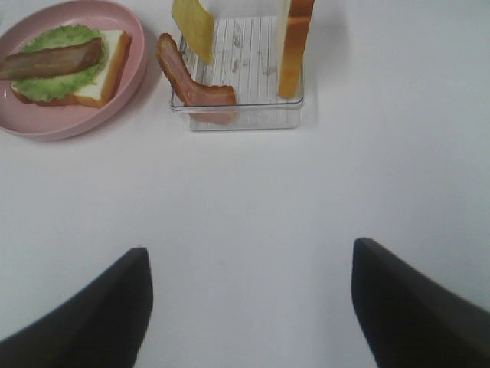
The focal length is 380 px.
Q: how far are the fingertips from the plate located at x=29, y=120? The separation between the fingertips and the plate located at x=29, y=120 measures 42 centimeters.
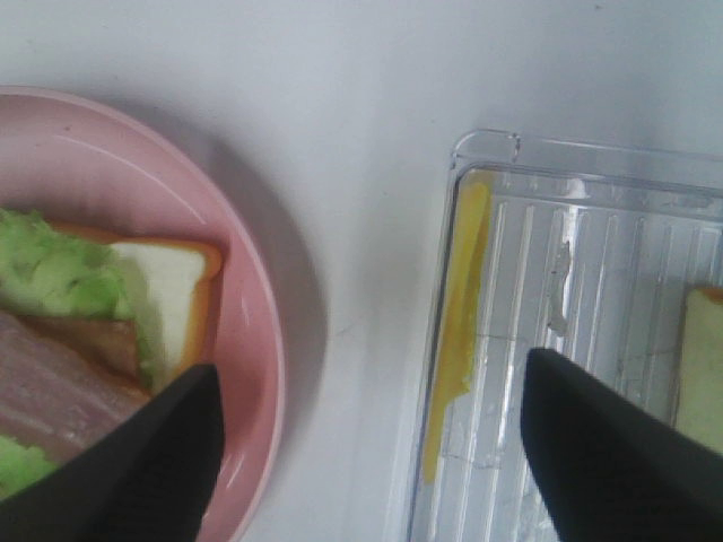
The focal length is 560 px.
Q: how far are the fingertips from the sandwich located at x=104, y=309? The separation between the fingertips and the sandwich located at x=104, y=309 measures 13 centimeters.
